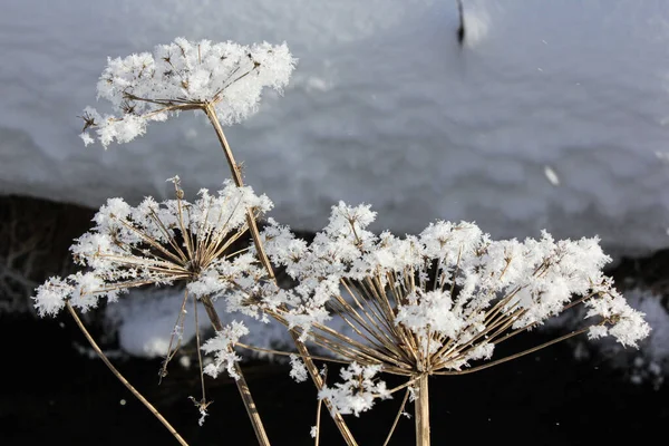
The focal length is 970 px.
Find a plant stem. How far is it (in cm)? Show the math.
Location: (240, 184)
Edge pixels: (209, 104), (271, 278)
Size in the image = √((271 - 209)² + (278 - 104)²) = 185 px
Real size ≈ 7.0 cm
Depth = focal length × real size / size in the image = 970 × 7.0 / 185 = 36.7 cm
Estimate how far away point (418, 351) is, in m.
0.349
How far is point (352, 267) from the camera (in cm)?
36.3
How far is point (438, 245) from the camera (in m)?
0.370
